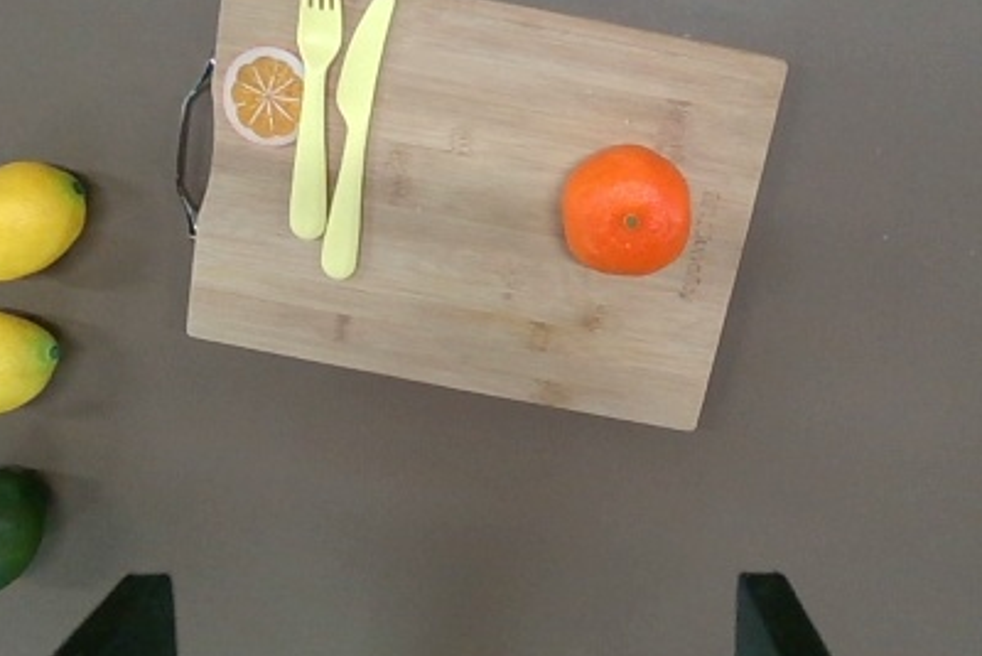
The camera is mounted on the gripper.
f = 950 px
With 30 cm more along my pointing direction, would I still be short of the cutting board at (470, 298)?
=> yes
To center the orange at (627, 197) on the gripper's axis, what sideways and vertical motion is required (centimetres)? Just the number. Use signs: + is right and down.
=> [6.8, -5.1]
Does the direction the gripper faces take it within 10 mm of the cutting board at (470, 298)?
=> no
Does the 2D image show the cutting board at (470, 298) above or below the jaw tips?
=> above
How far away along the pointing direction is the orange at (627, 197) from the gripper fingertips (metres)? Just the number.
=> 0.351
